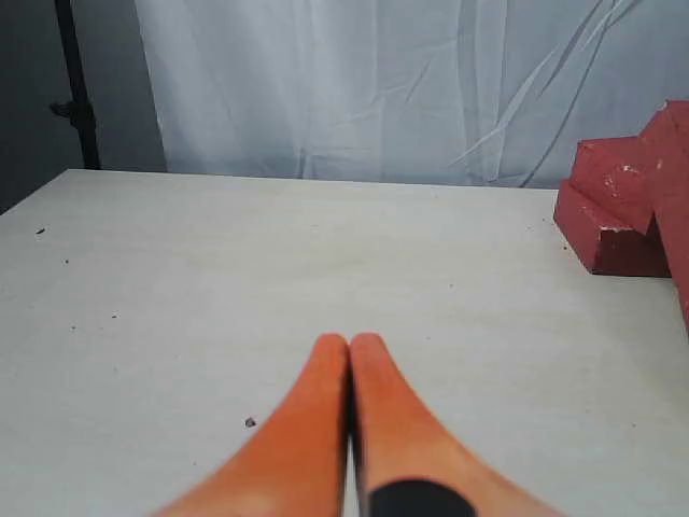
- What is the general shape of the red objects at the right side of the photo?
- Rectangular blocks
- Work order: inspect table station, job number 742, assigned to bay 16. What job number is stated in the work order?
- The job number stated in the work order is 742.
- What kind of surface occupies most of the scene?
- It is a flat, pale tabletop with a few small dark specks and marks.
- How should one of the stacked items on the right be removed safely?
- Lift the topmost one first, slowly
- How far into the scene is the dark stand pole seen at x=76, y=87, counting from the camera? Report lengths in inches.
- about 28.8 inches
